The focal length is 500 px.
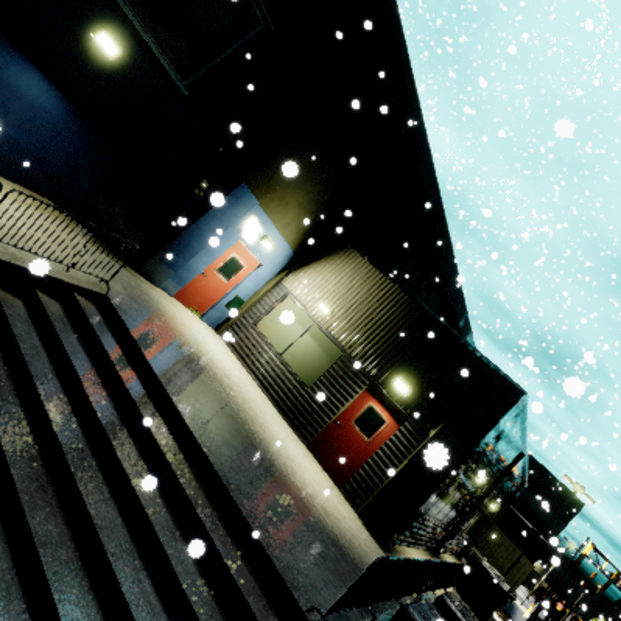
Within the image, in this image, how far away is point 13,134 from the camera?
33.4 feet

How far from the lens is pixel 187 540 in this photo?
6316 millimetres

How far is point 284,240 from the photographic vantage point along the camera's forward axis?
15.8m

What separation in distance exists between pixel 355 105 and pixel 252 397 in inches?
355

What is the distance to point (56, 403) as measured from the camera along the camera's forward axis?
6.95 m

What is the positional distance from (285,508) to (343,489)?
200 inches

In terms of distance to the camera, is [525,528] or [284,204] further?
[525,528]

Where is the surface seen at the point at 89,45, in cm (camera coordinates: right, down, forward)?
(-419, -510, 981)

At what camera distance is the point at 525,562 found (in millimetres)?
38371

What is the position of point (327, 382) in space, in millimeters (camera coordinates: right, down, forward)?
(560, 2003, 14512)

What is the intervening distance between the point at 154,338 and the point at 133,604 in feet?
17.0

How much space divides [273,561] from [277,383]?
8789mm

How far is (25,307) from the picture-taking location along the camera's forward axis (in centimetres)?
841

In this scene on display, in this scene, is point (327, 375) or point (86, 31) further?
point (327, 375)

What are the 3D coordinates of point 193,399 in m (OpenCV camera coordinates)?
(-1.88, 1.44, 8.82)

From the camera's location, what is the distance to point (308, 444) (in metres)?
14.0

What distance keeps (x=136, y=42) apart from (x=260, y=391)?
30.6 feet

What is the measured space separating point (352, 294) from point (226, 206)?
183 inches

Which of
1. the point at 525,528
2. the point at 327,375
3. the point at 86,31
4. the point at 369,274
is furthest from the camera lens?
the point at 525,528

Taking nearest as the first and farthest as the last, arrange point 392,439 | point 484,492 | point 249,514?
1. point 249,514
2. point 392,439
3. point 484,492

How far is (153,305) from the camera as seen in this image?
1185 centimetres

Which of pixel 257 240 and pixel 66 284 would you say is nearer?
pixel 66 284

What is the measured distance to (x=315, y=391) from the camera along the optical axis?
1453 centimetres
